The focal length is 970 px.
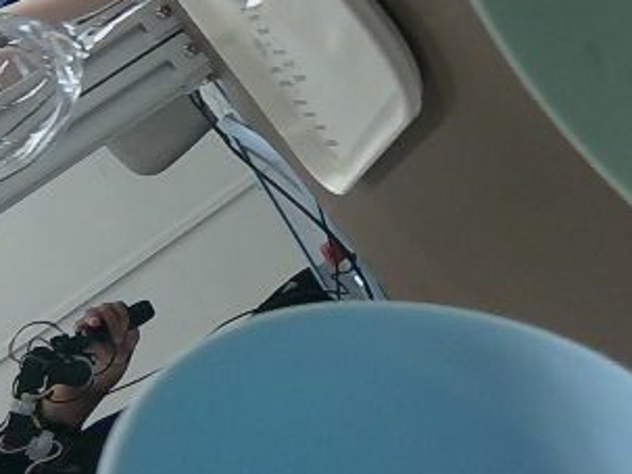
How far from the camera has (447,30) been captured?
0.330m

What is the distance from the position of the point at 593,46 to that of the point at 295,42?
306 mm

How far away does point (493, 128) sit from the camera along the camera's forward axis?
0.351 metres

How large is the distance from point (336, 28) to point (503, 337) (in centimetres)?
26.4

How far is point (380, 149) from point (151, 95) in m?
0.263

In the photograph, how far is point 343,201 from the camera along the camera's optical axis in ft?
2.011

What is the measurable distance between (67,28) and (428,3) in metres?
0.209

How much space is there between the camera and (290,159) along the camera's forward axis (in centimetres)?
65.9

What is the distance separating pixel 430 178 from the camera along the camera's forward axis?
17.40 inches

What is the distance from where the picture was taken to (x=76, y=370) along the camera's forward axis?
128.2 centimetres

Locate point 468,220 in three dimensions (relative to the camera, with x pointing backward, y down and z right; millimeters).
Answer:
(-434, -8, 68)

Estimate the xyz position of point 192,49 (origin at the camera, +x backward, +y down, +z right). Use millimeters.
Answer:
(-650, -127, -84)

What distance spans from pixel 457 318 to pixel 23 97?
320 millimetres

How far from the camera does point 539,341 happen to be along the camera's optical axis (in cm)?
17.3

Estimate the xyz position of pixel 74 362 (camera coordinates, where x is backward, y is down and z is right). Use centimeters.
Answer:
(-128.5, 16.3, -31.6)

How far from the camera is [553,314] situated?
421 millimetres

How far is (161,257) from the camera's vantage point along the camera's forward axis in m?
2.542
